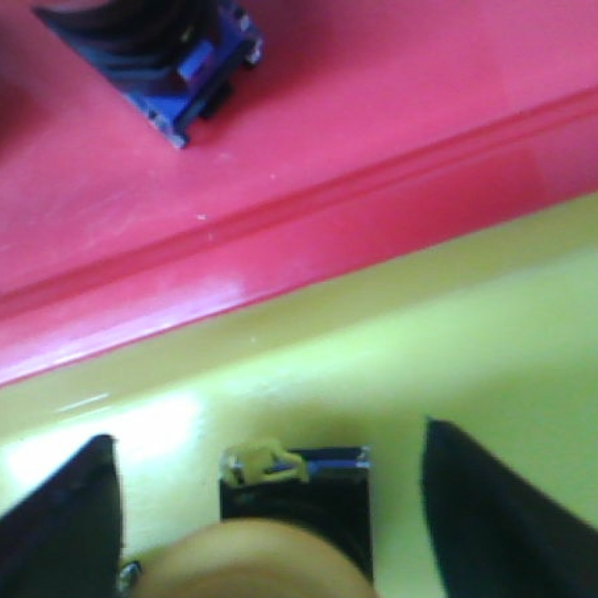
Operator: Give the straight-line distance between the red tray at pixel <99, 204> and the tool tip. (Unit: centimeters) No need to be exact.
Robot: 9
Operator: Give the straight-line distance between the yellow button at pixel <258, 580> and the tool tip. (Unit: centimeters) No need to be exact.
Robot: 3
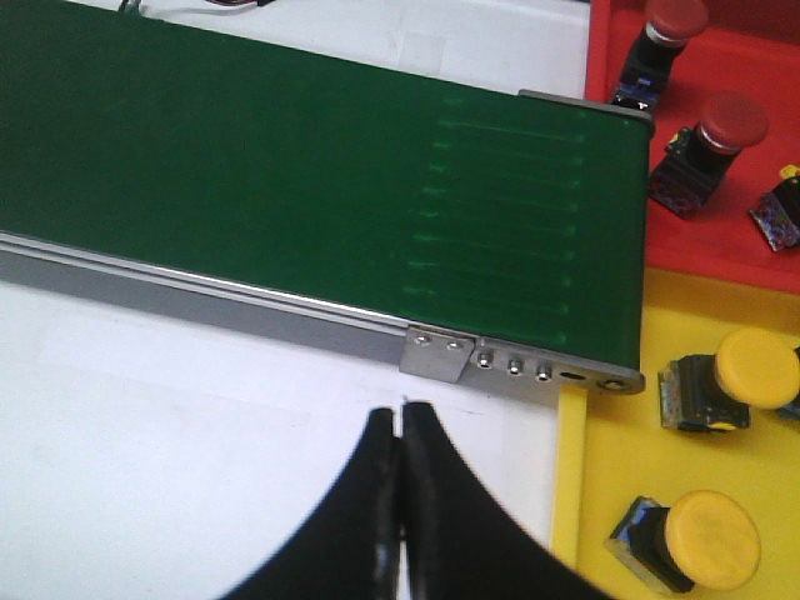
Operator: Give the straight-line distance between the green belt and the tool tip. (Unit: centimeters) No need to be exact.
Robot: 23
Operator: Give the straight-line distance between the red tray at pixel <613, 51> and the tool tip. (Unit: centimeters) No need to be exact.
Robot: 43
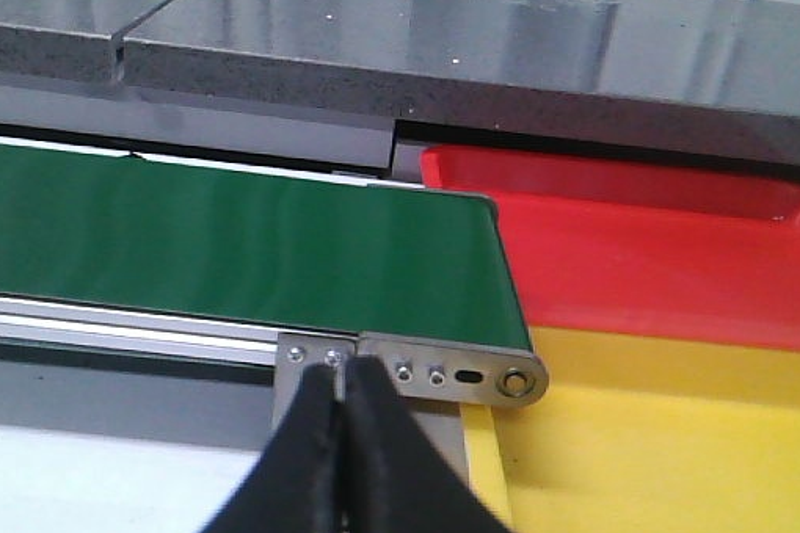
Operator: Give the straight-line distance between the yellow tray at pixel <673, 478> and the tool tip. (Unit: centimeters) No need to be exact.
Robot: 30
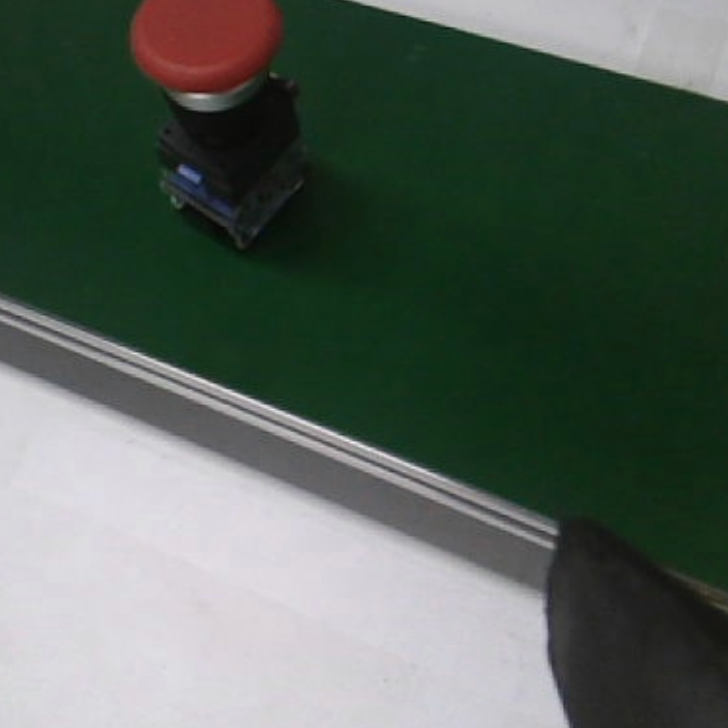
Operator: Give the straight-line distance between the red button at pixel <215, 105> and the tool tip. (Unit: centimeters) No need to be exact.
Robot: 15
